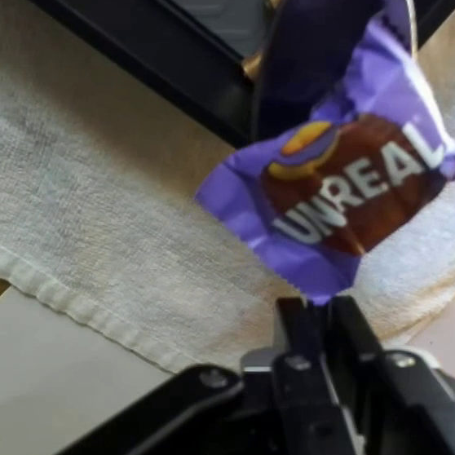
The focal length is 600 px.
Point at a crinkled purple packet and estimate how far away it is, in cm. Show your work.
Position in the image: (319, 190)
Endpoints: (257, 255), (430, 90)
Size in pixels = √((430 - 257)² + (255 - 90)²) = 239 px
Physical size ≈ 5.5 cm
Distance = focal length · physical size / size in pixels = 600 · 5.5 / 239 = 13.8 cm
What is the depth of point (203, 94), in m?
0.195
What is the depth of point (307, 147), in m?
0.132
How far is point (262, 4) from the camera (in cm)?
21.4
